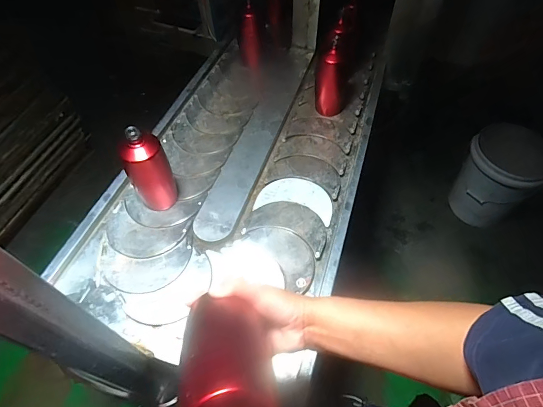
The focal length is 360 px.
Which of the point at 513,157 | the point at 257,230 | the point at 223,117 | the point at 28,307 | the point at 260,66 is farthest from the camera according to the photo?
the point at 513,157

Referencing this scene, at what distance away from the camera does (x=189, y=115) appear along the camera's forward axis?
101.1 cm

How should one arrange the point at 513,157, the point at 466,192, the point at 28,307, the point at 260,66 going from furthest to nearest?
the point at 466,192, the point at 513,157, the point at 260,66, the point at 28,307

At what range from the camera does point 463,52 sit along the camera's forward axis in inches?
57.53

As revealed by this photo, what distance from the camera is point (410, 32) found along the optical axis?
1.05 metres

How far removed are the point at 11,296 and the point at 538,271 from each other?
69.93 inches

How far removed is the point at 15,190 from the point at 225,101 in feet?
3.31

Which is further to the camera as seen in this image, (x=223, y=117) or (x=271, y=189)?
(x=223, y=117)

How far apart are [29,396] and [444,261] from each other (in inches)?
63.78

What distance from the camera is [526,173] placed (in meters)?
1.37

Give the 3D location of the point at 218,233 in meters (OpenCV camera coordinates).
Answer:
(-0.112, 0.064, 0.788)

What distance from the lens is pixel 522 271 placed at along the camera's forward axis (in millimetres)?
1495

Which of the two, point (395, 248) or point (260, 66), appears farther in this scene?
point (395, 248)

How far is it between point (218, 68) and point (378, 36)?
1.629ft

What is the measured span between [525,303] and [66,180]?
178.8 centimetres

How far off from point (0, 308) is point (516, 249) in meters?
1.74

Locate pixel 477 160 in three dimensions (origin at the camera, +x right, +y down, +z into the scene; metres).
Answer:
(0.849, -0.178, 1.441)

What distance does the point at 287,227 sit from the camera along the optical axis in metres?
0.80

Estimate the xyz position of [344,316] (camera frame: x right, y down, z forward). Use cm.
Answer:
(7.7, 12.0, 38.0)

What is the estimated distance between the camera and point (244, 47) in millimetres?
1111

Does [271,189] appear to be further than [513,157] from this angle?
No

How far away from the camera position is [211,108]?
1.04 meters

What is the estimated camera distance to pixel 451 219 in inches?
64.13
